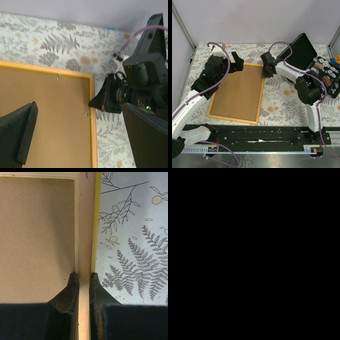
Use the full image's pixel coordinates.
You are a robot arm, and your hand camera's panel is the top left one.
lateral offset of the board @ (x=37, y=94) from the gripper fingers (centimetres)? left by 12.2 cm
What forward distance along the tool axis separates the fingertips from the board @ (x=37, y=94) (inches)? 6.7 in
